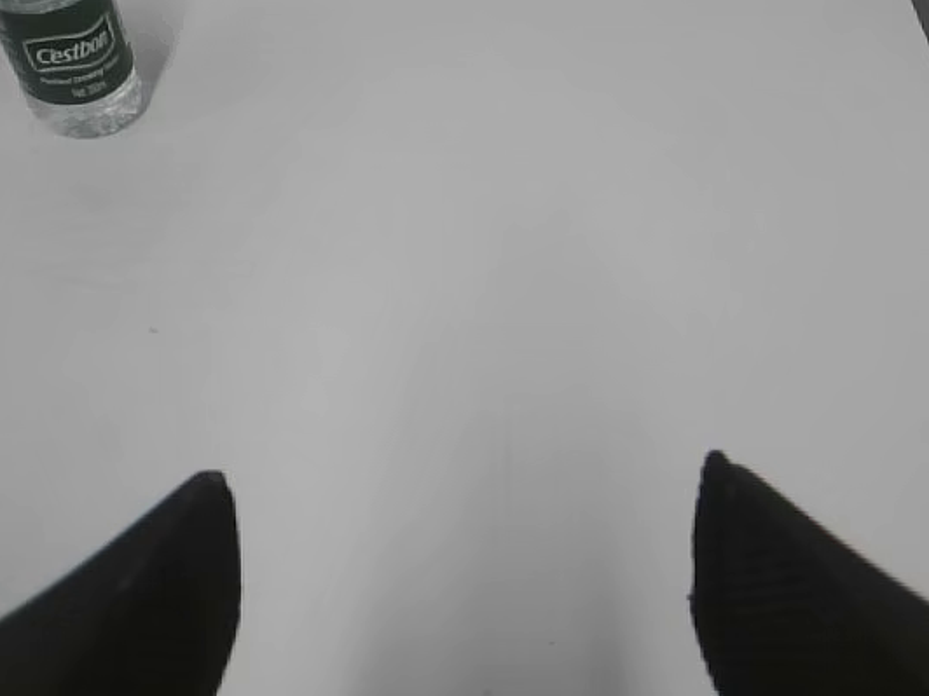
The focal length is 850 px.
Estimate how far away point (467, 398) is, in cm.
38.4
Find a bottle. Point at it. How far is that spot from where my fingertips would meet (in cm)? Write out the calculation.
Where the fingertips would meet: at (468, 524), depth ~ 12.1 cm
Bottle: at (58, 40), depth ~ 40.2 cm
Forward = object depth - fingertip depth = 40.2 - 12.1 = 28.1 cm
Right of the fingertips ~ -19.3 cm
Down from the fingertips ~ -16.7 cm
Distance = sqrt(forward**2 + right**2 + down**2) = sqrt(28.1**2 + (-19.3)**2 + (-16.7)**2) = 38.0 cm
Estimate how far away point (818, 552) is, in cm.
9.3
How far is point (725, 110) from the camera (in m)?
0.506
